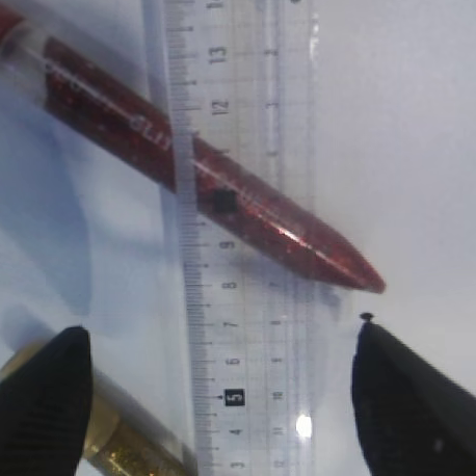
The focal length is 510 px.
If a horizontal line swept down the image from its top edge, which would it touch first, the gold glue pen at pixel [134, 463] or the ruler at pixel [238, 49]?
Answer: the ruler
When the red glitter glue pen at pixel [17, 52] is spotted before the gold glue pen at pixel [134, 463] during a straight side-to-side glance across the photo, toward which side, left or right, is the glance moving?
Answer: right
Seen from the camera, in which direction would pushing the red glitter glue pen at pixel [17, 52] sideways first bring it nearer to the gold glue pen at pixel [134, 463]: left or right?
Answer: right
